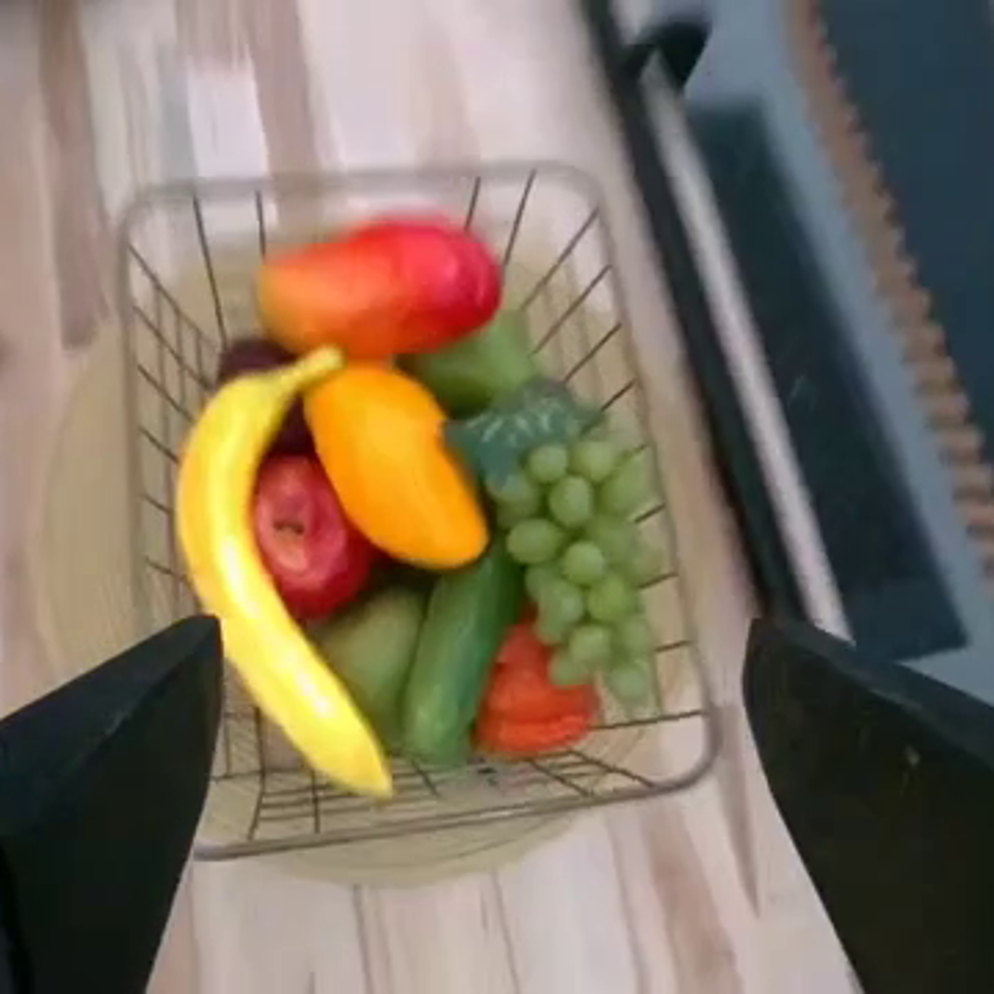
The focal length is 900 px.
Q: Compare the red-orange mango and the cucumber: which is nearer the fingertips? Answer in JSON.
A: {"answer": "cucumber"}
Q: Relative to the TCP, is the orange fruit off to the right? Answer in JSON.
A: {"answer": false}
Q: How much do the fingers need to go left or right to get in line with the yellow banana? Give it in cm. Answer in JSON. Positive means right.
A: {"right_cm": -7.7}
Q: What lateral offset do the fingertips have to make up to be aligned with the red apple? Give it in cm. Answer in JSON. Positive means right.
A: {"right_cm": -4.9}
Q: Still short of the yellow banana after the jaws advance 37 cm straight ahead? Answer in JSON.
A: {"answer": false}
